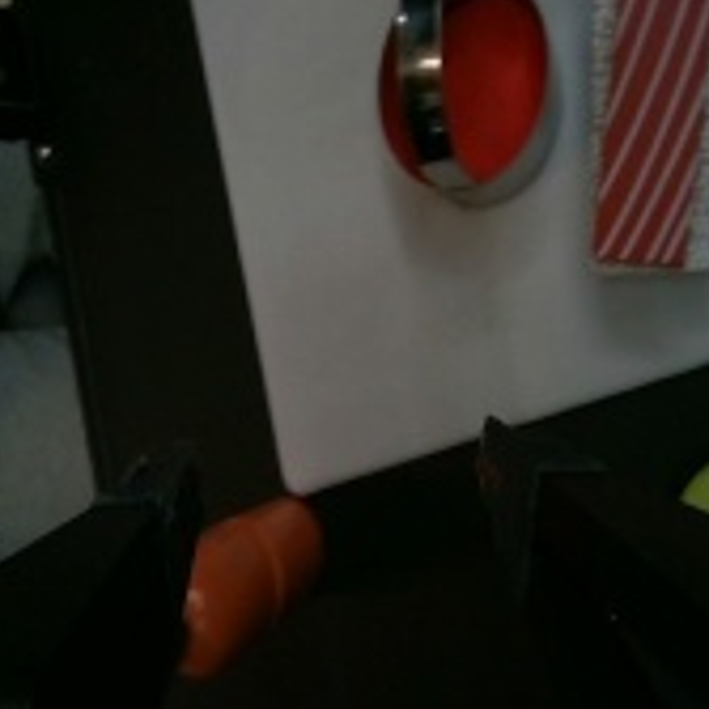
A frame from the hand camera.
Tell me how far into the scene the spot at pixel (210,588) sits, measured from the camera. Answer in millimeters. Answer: 213
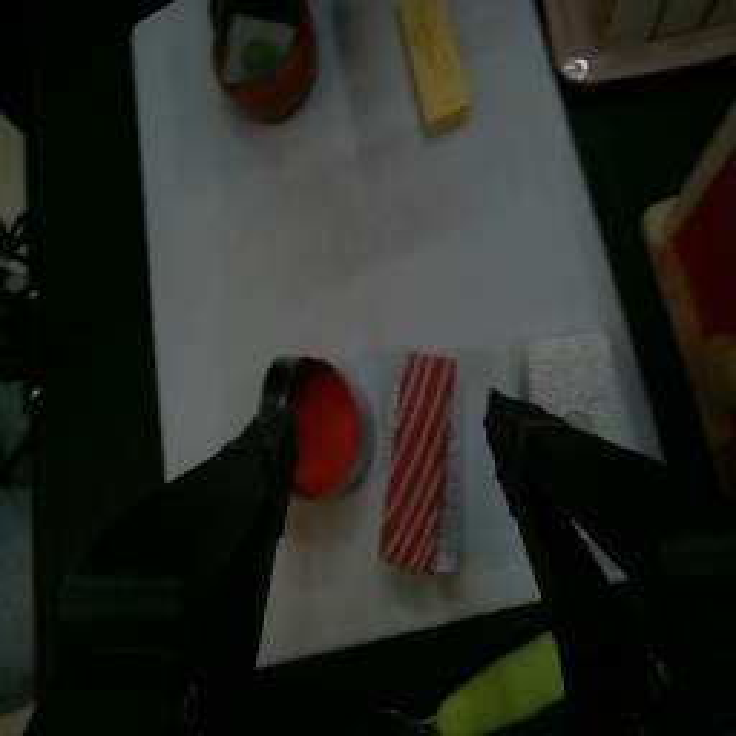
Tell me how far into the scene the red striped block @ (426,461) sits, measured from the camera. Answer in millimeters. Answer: 195
